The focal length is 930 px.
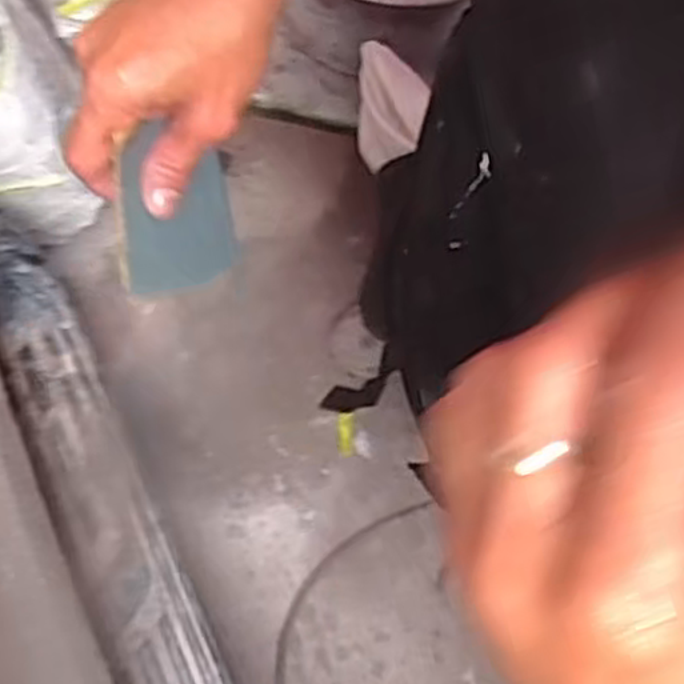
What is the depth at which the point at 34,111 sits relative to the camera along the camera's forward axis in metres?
1.017

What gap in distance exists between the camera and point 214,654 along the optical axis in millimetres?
927

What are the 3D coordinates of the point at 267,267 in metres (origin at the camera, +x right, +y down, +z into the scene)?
(-0.115, -0.116, 1.429)

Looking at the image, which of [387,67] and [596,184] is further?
[387,67]

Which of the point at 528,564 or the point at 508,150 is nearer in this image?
the point at 528,564

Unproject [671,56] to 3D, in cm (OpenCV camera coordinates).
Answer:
(8.7, -7.6, 24.2)

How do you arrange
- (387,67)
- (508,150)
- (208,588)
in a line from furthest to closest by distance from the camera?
(208,588), (387,67), (508,150)

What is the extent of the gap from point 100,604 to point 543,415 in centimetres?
82.5

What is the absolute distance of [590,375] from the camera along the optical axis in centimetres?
19.1

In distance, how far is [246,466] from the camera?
1.398 metres

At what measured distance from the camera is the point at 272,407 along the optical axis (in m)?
1.424

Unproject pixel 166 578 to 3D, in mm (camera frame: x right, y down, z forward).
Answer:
(-174, 231, 941)

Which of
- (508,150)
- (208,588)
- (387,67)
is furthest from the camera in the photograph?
(208,588)

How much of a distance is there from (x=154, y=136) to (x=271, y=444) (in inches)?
39.28

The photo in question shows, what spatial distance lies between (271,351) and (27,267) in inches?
20.93

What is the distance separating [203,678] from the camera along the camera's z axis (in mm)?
922

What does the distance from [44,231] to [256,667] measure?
0.678 metres

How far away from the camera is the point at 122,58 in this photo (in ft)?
1.289

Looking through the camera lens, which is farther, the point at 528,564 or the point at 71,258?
the point at 71,258

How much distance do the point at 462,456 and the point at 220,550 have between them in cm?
121.4

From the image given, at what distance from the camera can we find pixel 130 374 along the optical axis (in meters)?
1.397

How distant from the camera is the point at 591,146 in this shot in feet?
0.914

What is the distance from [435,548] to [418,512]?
5.6cm
